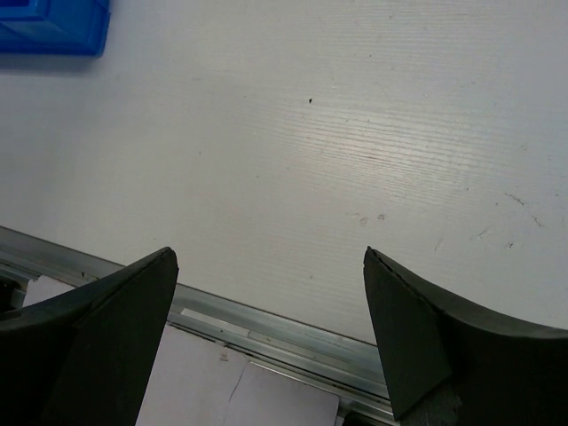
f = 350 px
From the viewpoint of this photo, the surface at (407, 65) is 11.7 inches away.
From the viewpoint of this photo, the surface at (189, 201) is 13.9 inches away.
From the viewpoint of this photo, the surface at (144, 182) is 14.6 inches away.
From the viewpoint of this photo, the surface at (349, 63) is 12.3 inches away.
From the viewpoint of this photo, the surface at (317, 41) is 12.7 inches away.
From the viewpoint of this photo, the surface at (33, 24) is 13.7 inches away.
